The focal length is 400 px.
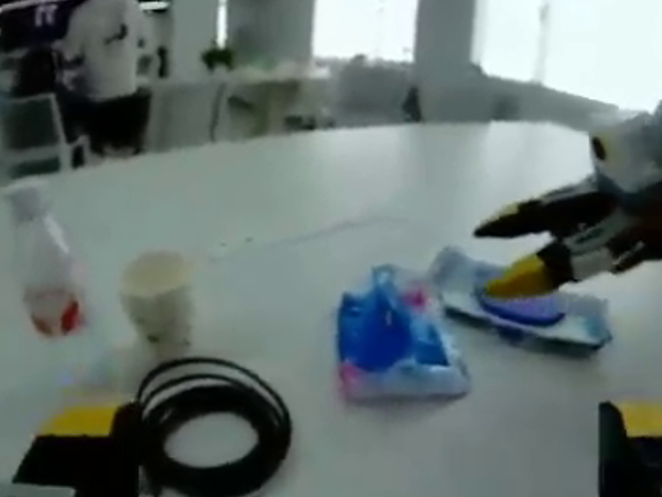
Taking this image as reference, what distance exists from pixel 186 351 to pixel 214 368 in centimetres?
2.8

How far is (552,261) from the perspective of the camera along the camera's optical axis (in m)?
0.227

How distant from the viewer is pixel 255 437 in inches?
10.10

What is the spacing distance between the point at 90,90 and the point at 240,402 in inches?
96.99

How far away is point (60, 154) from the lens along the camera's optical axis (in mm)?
1774

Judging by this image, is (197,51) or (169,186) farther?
(197,51)

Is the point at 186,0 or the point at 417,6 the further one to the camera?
the point at 186,0

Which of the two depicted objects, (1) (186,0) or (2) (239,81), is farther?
(1) (186,0)

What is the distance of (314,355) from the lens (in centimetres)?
33.7

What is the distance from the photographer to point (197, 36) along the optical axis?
4.910 metres

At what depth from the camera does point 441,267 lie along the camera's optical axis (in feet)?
1.418

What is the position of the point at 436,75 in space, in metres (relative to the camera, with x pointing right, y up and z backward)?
(0.420, 0.705, -1.475)

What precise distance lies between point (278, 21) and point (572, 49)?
405.9cm

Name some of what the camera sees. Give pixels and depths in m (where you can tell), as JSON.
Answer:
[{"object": "paper cup", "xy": [158, 301], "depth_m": 0.278}, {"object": "blue tissue packet", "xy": [396, 344], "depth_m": 0.324}, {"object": "clear bottle", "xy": [49, 278]}, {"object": "wet-wipe pack", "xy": [537, 316], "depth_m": 0.360}]

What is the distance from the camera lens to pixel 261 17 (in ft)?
16.692

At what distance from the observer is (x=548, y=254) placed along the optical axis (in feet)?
0.759

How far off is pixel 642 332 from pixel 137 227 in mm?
689

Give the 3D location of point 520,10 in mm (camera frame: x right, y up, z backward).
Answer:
(1261, 1632, -2133)
